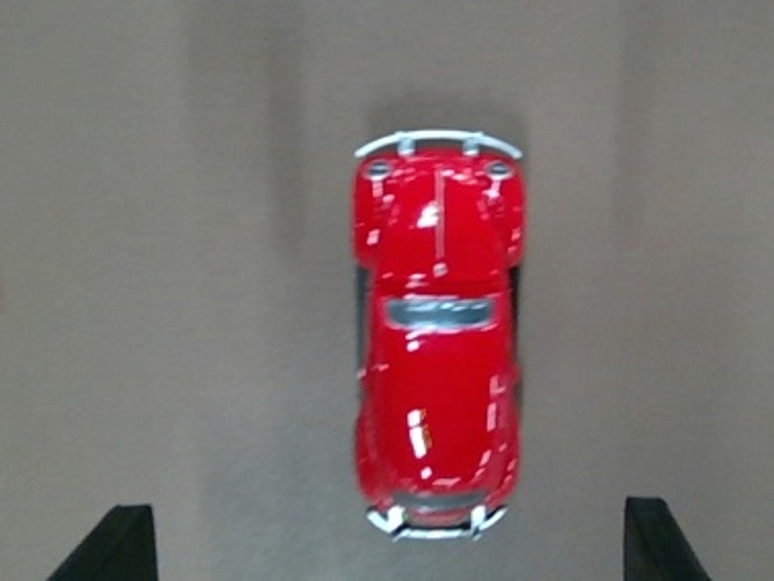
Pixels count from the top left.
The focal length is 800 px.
**gripper aperture needed for the toy in inches?**
1.5

**Estimate the physical length of the toy from the picture. Use inches.**
4.4

